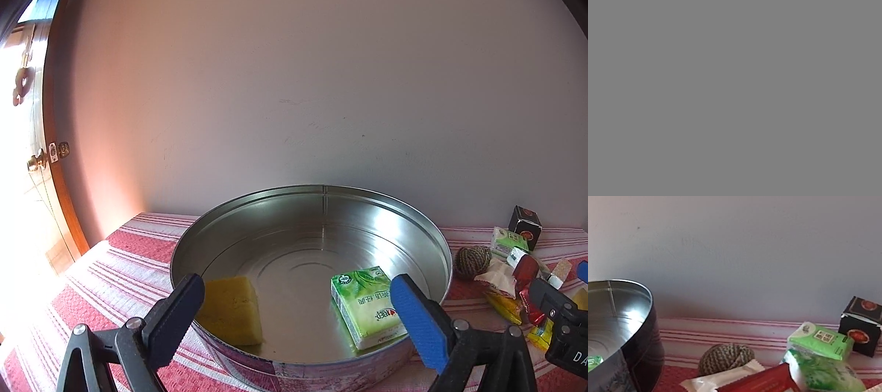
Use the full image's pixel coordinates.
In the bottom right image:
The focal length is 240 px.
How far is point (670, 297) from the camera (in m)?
0.343
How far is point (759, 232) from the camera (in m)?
0.289
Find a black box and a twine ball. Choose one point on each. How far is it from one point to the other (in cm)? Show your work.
Black box: pixel (863, 326), depth ≈ 26.6 cm
Twine ball: pixel (727, 357), depth ≈ 22.4 cm
Difference across the image ≈ 16.2 cm
Depth difference = 26.6 − 22.4 = 4.2 cm
Distance = √(difference across the image² + depth difference²) = √(16.2² + 4.2²) = 16.7 cm
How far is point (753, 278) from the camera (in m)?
0.322
